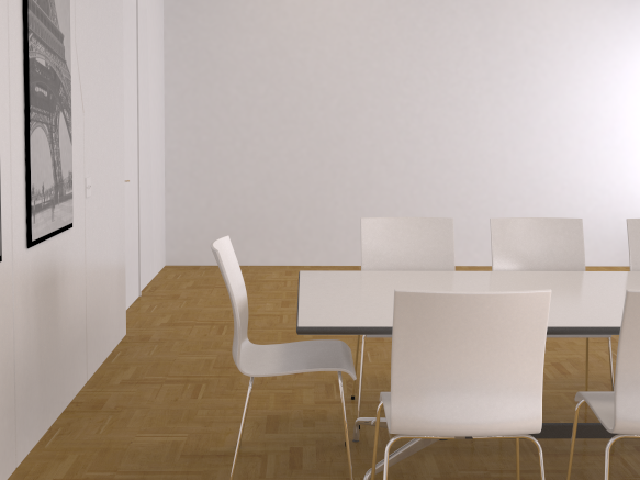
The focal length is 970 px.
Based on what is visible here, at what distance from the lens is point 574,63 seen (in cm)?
919

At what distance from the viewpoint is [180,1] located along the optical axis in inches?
357

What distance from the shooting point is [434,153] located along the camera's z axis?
30.5 ft

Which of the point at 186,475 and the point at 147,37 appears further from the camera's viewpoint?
the point at 147,37

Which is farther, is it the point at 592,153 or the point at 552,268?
the point at 592,153

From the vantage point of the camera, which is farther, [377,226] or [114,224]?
[114,224]

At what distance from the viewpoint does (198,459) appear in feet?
13.6

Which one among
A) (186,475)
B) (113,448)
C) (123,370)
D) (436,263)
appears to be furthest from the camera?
(123,370)

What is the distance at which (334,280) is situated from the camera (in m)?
4.28

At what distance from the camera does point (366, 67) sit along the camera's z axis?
9.17 meters

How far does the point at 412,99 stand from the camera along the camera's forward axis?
9214 mm

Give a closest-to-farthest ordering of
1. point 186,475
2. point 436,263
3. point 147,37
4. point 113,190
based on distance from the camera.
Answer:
point 186,475 < point 436,263 < point 113,190 < point 147,37

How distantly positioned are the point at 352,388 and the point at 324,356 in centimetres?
113

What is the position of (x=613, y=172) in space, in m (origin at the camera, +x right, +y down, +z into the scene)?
(2.83, -0.65, 9.33)

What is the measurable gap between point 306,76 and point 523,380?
650cm

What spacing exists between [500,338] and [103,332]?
3.32 meters

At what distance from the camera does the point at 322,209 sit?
9339 millimetres

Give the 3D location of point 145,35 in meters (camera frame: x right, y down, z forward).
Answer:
(-1.46, -1.71, 8.07)

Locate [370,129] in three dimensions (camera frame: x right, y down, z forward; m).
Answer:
(0.48, -1.06, 9.25)

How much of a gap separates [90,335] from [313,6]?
4.75 meters

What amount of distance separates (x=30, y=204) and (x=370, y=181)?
5.46 metres

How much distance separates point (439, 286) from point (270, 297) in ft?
12.3

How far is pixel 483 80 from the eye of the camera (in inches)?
362
